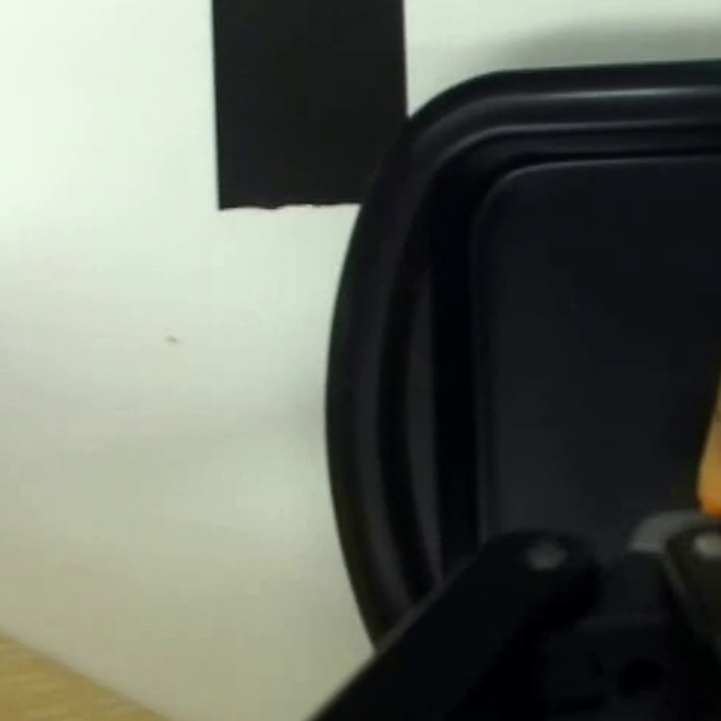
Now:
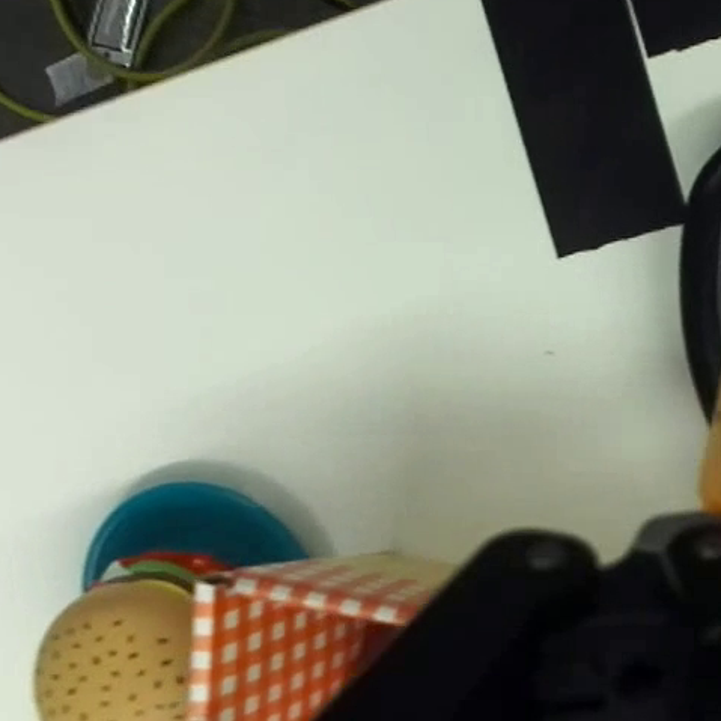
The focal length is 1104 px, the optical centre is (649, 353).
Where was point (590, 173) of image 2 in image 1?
[293, 105]
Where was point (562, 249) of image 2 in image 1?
[226, 198]
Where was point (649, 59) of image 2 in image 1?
out of view
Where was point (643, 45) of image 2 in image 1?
out of view
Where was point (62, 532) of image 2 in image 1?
out of view
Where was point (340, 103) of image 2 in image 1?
out of view
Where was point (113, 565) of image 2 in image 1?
out of view
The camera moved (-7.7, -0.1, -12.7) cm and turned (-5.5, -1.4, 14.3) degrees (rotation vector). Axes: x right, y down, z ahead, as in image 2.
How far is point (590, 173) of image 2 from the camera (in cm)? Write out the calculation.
Match in image 1: (293, 105)
Lens distortion: small
Corrected for the turn = (293, 105) rotated by (5.5, 1.4, -14.3) degrees = (251, 89)
Parallax in x = 251 - 590 = -339 px
Pixels from centre = 251 - 649 = -398 px
Depth = (focal length × move right - pixels from centre × move ahead) / parallax = (1104 × (-7.7) - (-398) × (-12.7)) / (-339) = (-8500.8 - 5054.6) / (-339) = -13555.4 / (-339) = 40.0 cm
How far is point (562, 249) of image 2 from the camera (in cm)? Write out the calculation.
Match in image 1: (226, 198)
Lens distortion: small
Corrected for the turn = (226, 198) rotated by (5.5, 1.4, -14.3) degrees = (213, 199)
Parallax in x = 213 - 562 = -349 px
Pixels from centre = 213 - 649 = -436 px
Depth = (focal length × move right - pixels from centre × move ahead) / parallax = (1104 × (-7.7) - (-436) × (-12.7)) / (-349) = (-8500.8 - 5537.2) / (-349) = -14038 / (-349) = 40.2 cm
